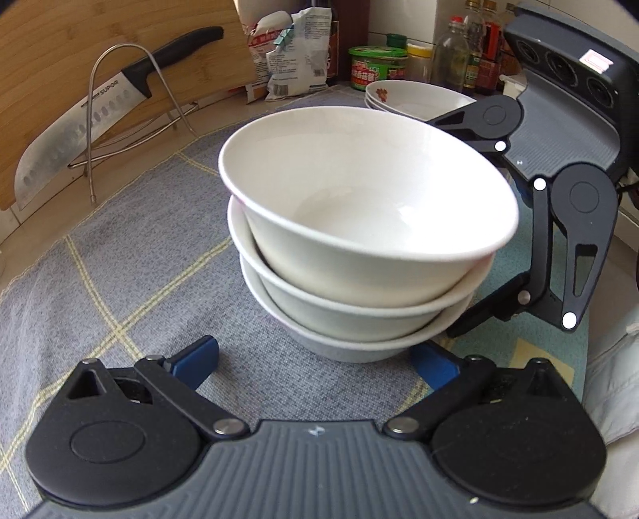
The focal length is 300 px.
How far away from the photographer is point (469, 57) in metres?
0.403

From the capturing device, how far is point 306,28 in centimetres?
35.3

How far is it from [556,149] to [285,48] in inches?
15.98

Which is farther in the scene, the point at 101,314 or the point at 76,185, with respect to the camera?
the point at 76,185

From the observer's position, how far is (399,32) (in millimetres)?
443

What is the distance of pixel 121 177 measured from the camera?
272mm

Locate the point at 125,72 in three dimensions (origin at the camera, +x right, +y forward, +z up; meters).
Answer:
(-0.198, 0.211, 0.204)

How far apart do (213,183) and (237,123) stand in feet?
0.458

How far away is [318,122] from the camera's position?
0.449 ft

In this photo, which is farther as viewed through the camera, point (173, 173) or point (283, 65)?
point (283, 65)

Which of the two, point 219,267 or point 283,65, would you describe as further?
point 283,65

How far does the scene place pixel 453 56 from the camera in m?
0.399

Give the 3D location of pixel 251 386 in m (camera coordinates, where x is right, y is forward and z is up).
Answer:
(-0.032, 0.139, -0.059)

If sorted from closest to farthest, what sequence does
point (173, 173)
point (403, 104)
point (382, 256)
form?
point (382, 256) → point (173, 173) → point (403, 104)

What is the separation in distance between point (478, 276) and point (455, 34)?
0.552 meters

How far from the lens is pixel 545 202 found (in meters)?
0.119

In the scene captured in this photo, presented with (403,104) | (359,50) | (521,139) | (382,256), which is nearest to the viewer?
(382,256)

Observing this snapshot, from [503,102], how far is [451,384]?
0.608ft

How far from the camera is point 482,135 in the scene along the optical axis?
0.520 ft

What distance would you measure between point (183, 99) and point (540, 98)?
0.345 meters

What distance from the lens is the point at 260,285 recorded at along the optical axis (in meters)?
0.115

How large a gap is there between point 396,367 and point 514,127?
0.163m

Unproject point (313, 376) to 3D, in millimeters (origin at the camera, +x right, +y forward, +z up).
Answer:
(-1, 142, -54)
